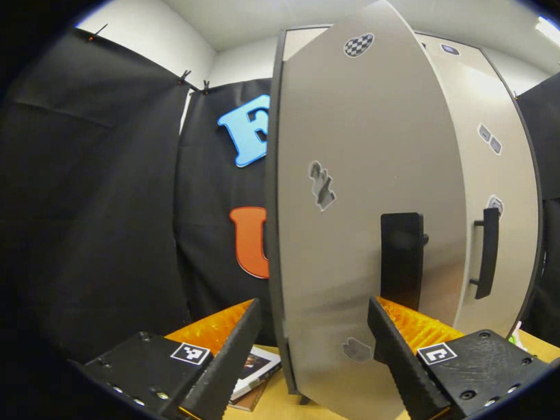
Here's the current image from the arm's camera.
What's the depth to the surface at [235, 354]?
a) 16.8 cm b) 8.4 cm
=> b
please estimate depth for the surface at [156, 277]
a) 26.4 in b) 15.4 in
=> a
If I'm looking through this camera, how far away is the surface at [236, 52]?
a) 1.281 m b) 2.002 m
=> a
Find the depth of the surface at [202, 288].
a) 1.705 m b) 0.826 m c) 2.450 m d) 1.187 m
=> b
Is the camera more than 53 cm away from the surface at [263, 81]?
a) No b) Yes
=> b
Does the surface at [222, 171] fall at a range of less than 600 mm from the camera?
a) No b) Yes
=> a
